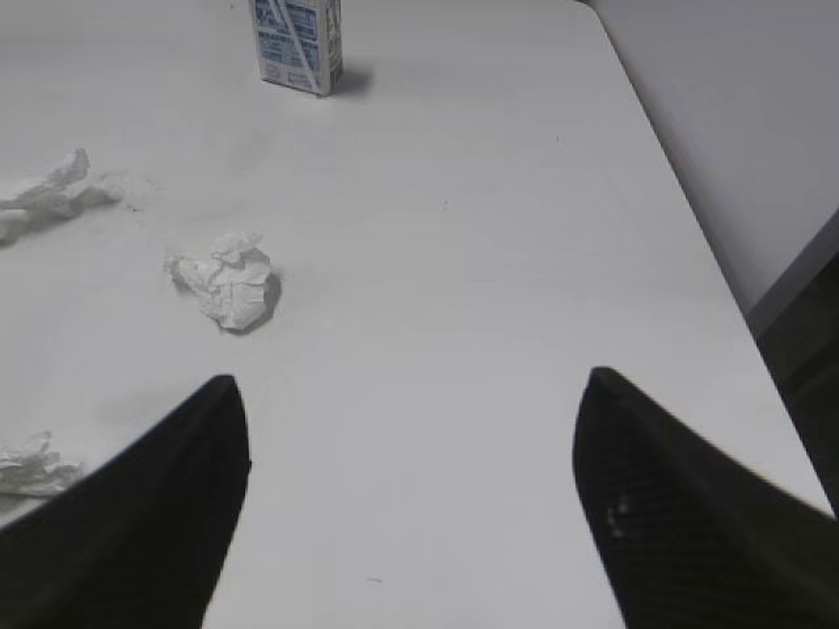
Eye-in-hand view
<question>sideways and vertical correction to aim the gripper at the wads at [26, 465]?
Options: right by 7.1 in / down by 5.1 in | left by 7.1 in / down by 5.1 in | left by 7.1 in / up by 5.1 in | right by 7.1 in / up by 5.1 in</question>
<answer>left by 7.1 in / down by 5.1 in</answer>
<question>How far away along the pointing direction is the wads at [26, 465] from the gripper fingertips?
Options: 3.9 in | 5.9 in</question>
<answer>5.9 in</answer>
